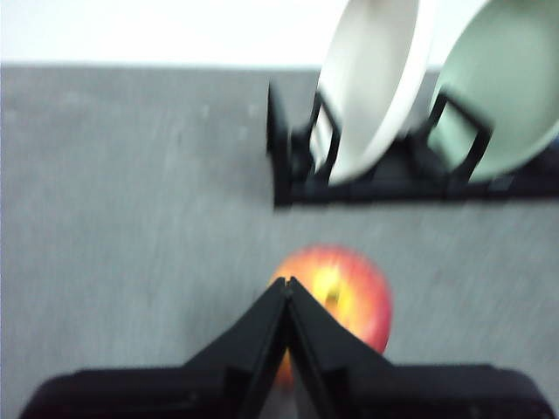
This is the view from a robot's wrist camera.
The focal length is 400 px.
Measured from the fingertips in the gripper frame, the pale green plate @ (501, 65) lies 22cm to the right, 7cm up and 33cm forward.
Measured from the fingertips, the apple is 9cm away.
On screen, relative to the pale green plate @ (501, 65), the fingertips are lower.
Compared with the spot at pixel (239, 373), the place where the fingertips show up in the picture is higher.
